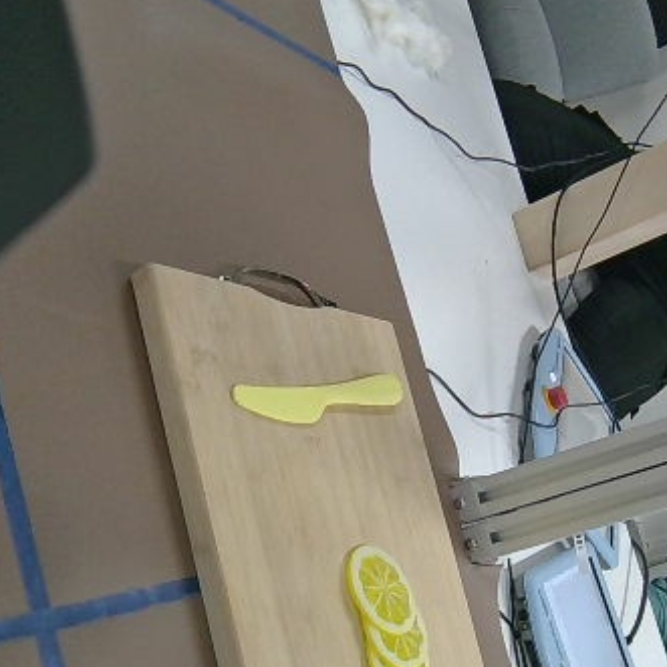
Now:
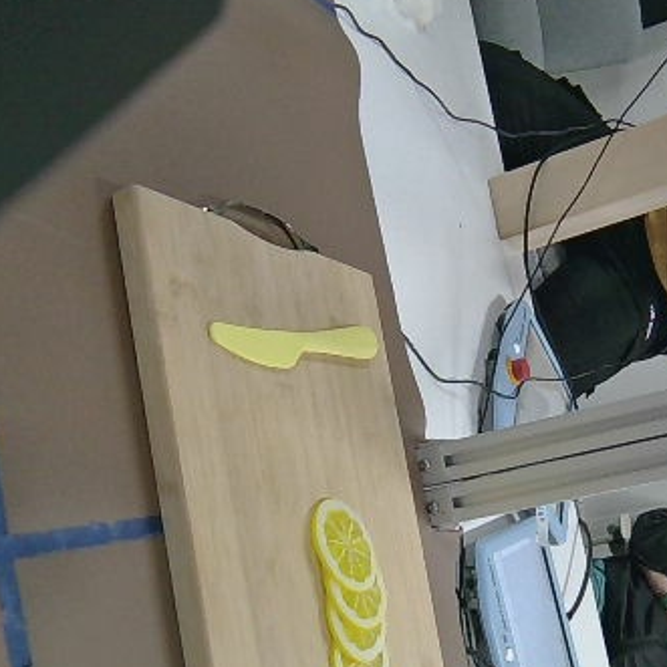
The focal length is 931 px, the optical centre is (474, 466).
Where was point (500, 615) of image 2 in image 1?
[555, 645]
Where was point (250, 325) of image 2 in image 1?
[273, 384]
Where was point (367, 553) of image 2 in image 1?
[405, 595]
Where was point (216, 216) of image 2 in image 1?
[232, 284]
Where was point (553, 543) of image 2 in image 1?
[605, 567]
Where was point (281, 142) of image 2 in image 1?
[293, 204]
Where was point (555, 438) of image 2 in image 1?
[590, 464]
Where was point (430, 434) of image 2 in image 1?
[464, 471]
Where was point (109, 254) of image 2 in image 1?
[132, 331]
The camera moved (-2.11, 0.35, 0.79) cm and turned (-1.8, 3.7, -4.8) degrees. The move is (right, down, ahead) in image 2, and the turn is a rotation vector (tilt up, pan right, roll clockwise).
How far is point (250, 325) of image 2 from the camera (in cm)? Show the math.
Same point in image 1: (273, 384)
Lens distortion: small
Without the rotation = (273, 384) rotated by (1.8, -3.7, 4.8) degrees = (217, 333)
Shift in x = 217 - 250 = -33 px
Pixels from centre = 217 - 474 = -257 px
Depth = (focal length · move right - pixels from centre · move ahead) / shift = (931 · (-2.11) - (-257) · 0.79) / (-33) = (-1964.41 - (-203.03)) / (-33) = -1761.38 / (-33) = 53.4 cm
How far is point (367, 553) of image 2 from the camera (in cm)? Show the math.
Same point in image 1: (405, 595)
Lens distortion: small
Without the rotation = (405, 595) rotated by (1.8, -3.7, 4.8) degrees = (335, 557)
Shift in x = 335 - 367 = -32 px
Pixels from centre = 335 - 474 = -139 px
Depth = (focal length · move right - pixels from centre · move ahead) / shift = (931 · (-2.11) - (-139) · 0.79) / (-32) = (-1964.41 - (-109.81)) / (-32) = -1854.6 / (-32) = 58.0 cm
